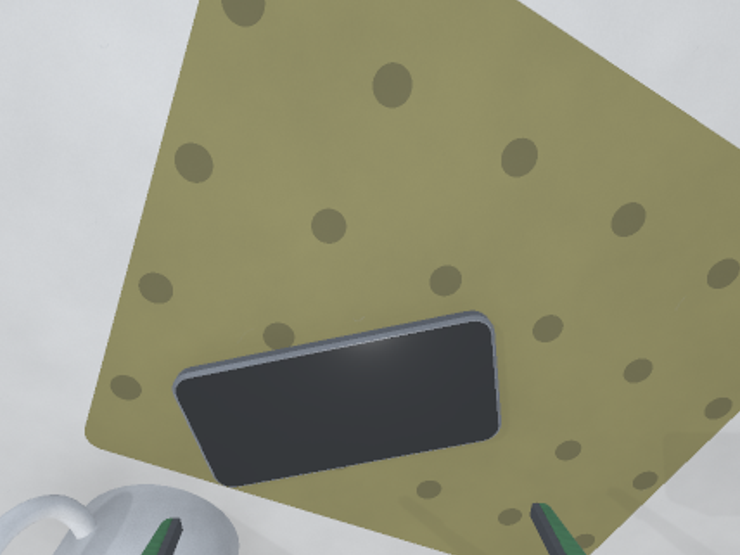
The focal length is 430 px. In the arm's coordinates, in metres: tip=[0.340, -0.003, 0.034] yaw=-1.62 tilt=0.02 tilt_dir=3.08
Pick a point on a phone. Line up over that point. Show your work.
Phone: pixel (344, 400)
Spot straight below the gripper: (352, 384)
Gap right in the image ≈ -0.004 m
Gap up in the image ≈ -0.008 m
Image right, in the arm's axes = (cos(yaw), sin(yaw)) = (cos(-1.62), sin(-1.62)) = (-0.049, -0.999)
Image up, in the arm's axes = (-sin(yaw), cos(yaw)) = (0.999, -0.049)
Move = gap right × image right + gap up × image up = -0.004 × (-0.049, -0.999) + (-0.008) × (0.999, -0.049) = (-0.008, 0.004) m
Goal = tip + move = (0.340, -0.003) + (-0.008, 0.004) = (0.332, 0.001) m
Length of the move = √((-0.008)² + 0.004²) = 0.009 m
Lined up before the move (within 0.02 m)? 0.009 < 0.02, so yes
